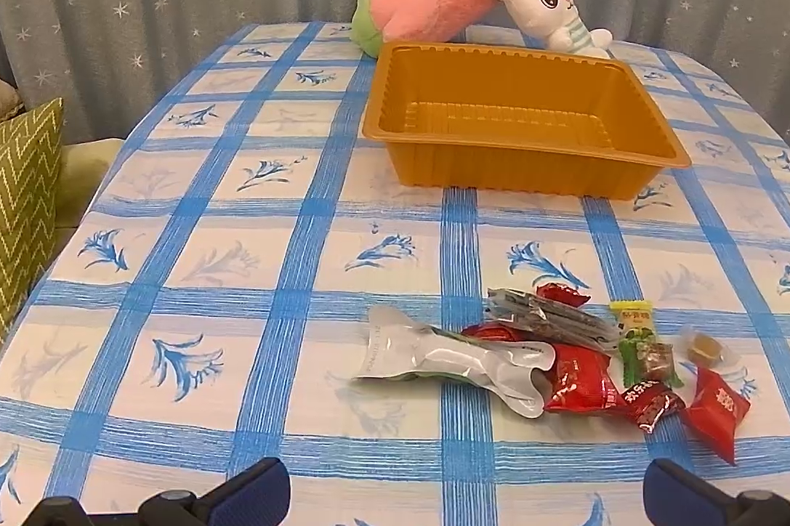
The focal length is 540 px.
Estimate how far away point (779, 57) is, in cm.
83.0
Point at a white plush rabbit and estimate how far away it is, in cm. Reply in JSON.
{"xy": [547, 7], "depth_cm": 56.9}
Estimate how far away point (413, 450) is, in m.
0.287
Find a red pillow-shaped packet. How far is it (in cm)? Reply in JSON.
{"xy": [580, 384], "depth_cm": 28.5}
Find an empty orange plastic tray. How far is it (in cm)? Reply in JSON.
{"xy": [525, 115], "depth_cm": 54.8}
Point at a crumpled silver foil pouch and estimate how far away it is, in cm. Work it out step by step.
Pixel: (453, 366)
Edge pixels: (367, 341), (553, 384)
Apparent size = √((553 - 367)² + (384 - 341)²) = 191 px
Real size ≈ 11.4 cm
Depth = focal length × real size / apparent size = 540 × 11.4 / 191 = 32.2 cm
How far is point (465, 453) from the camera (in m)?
0.289
